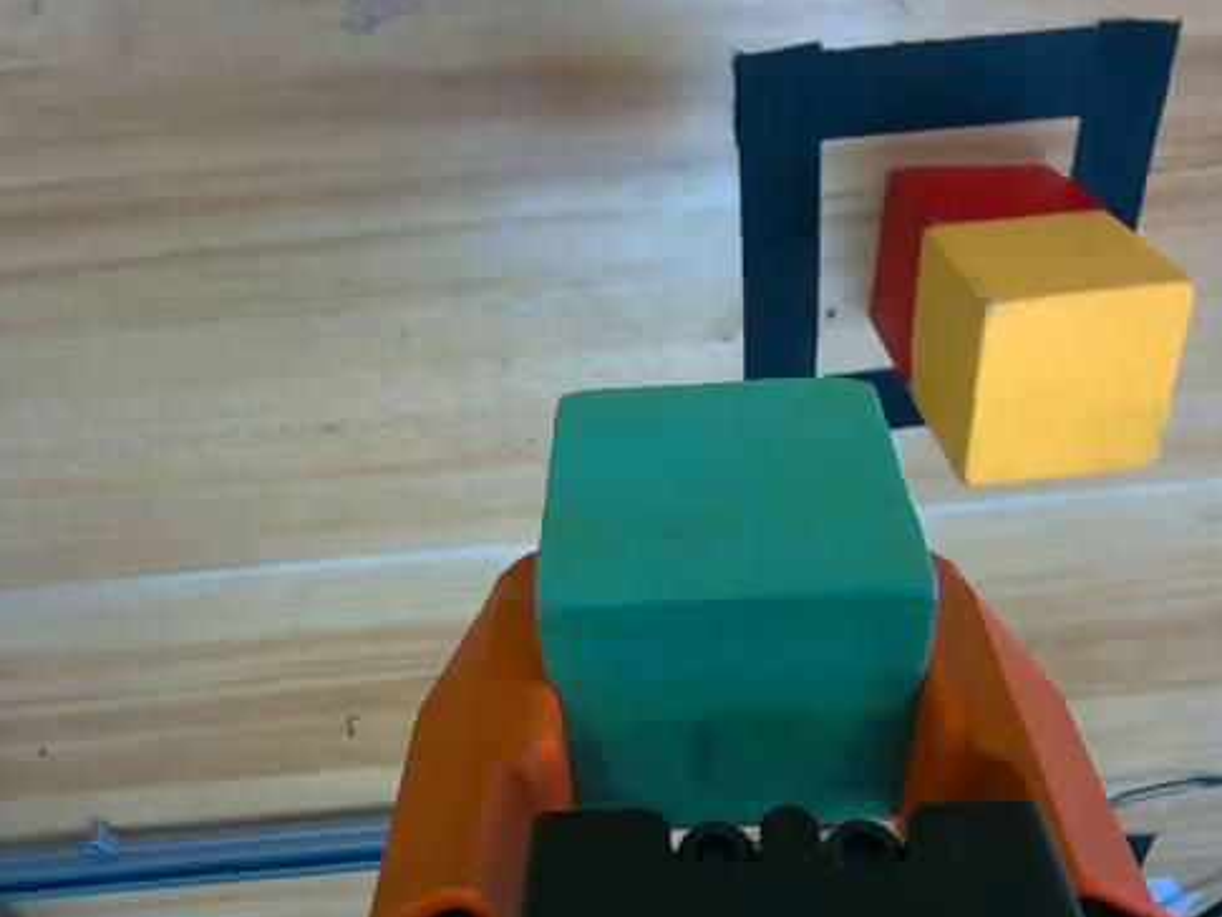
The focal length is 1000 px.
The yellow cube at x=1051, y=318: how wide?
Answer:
5.3 cm.
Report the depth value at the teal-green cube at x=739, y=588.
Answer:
10.4 cm.
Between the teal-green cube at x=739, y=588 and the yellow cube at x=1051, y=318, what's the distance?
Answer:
10.5 cm.
